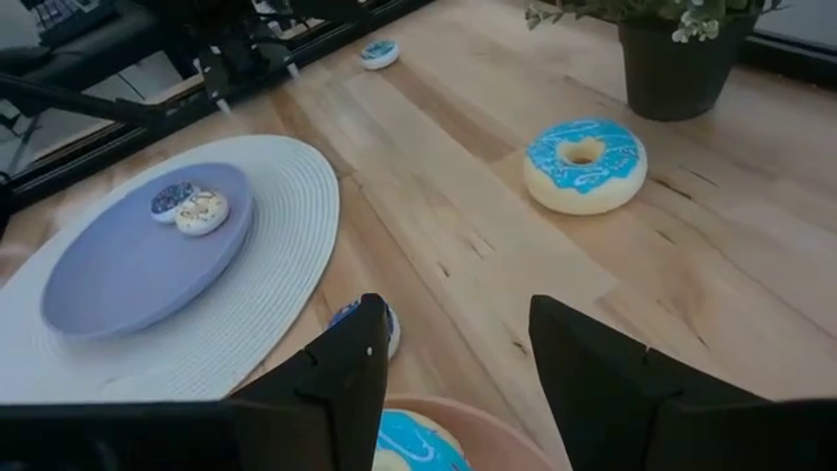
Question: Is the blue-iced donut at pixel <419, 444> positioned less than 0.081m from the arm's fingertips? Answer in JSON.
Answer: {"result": false}

